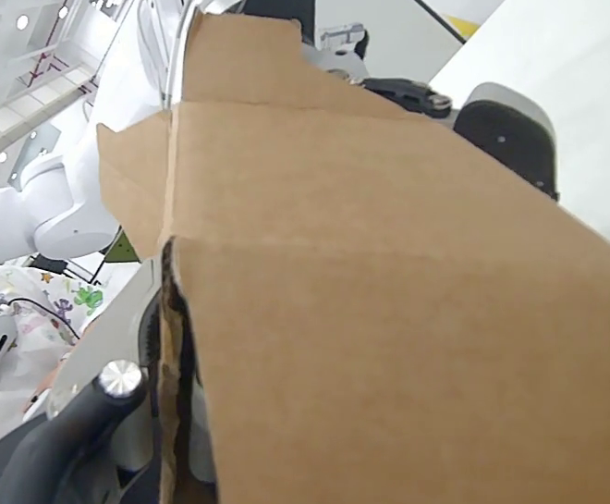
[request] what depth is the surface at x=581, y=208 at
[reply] 11.9 inches
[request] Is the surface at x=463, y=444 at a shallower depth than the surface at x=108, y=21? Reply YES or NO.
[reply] YES
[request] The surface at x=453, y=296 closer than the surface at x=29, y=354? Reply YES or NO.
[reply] YES
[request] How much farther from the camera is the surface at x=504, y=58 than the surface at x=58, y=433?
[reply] 14.7 inches
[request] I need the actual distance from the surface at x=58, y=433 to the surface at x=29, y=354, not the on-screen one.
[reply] 33.6 inches
